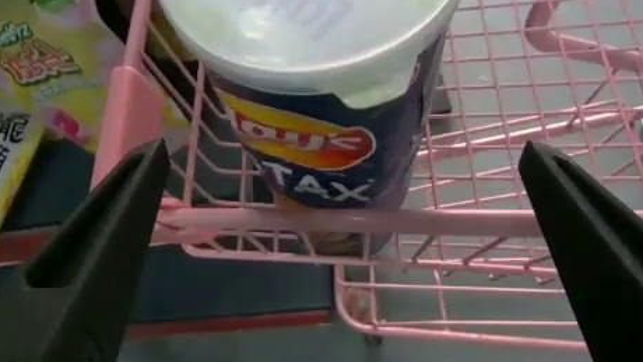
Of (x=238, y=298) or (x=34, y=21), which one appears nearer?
(x=34, y=21)

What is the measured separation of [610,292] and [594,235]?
0.011 meters

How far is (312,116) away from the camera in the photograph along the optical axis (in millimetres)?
103

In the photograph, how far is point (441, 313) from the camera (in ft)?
2.671

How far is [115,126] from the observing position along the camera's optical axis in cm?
19.7

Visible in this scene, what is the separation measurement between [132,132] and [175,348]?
32.19 inches

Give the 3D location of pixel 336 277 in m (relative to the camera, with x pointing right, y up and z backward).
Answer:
(0.023, -0.159, -0.764)

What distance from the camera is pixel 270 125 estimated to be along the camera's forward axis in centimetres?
11.4

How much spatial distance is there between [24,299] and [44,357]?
0.013 meters

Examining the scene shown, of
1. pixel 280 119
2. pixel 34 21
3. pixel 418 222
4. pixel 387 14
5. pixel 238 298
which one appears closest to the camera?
pixel 387 14

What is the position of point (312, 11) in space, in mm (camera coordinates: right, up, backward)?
(-2, 34, -90)

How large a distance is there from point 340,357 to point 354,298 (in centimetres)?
14.3

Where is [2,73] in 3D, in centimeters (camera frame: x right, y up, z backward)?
(-26.3, 8.9, -36.6)

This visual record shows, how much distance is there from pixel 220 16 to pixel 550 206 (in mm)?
86

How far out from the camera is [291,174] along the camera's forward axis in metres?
0.144

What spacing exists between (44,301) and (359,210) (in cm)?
11.1

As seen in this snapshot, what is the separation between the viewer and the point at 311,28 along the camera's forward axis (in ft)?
0.292

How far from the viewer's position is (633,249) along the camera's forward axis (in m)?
0.090

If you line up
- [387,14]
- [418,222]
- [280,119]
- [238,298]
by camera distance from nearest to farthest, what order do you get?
[387,14] < [280,119] < [418,222] < [238,298]

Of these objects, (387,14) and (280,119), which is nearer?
(387,14)

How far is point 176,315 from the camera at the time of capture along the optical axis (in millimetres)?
789

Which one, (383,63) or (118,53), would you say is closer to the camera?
(383,63)

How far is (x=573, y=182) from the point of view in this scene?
10.5 centimetres
